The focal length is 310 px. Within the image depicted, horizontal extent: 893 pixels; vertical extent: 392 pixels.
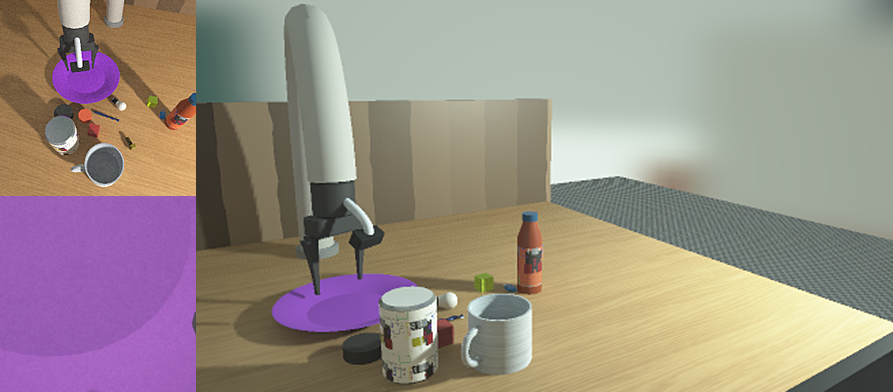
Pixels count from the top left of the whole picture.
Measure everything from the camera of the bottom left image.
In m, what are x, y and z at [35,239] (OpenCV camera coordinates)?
(-0.029, -0.025, 0.141)

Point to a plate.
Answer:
[79, 222]

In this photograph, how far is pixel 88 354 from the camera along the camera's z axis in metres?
0.183

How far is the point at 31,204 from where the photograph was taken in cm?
13.2

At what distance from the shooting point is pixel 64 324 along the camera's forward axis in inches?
6.72

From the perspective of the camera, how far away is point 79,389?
190 millimetres

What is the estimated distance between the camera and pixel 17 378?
0.186m

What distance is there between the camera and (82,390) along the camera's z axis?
0.190 m

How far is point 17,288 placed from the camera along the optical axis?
156 mm

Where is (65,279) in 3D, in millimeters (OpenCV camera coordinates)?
(-16, -7, 154)

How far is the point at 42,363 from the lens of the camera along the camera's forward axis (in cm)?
18.5
